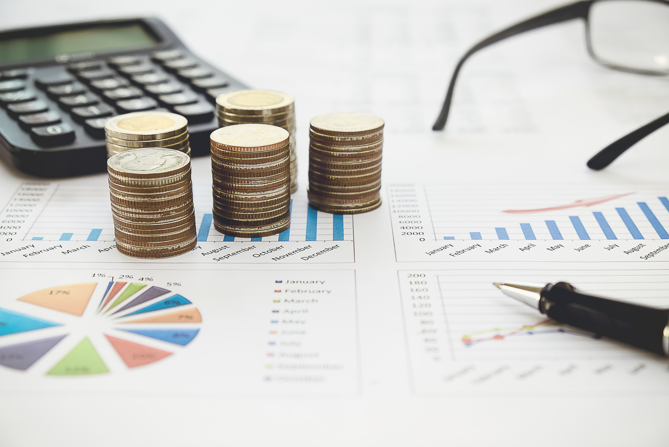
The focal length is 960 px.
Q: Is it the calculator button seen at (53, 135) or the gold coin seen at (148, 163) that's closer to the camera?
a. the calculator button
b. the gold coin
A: b
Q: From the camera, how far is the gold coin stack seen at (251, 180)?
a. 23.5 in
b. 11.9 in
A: b
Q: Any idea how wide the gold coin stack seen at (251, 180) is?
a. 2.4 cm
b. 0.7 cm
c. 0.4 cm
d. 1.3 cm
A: a
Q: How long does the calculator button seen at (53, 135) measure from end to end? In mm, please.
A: 15 mm
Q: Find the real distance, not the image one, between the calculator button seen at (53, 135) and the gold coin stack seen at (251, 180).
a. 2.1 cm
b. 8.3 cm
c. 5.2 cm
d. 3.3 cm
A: b
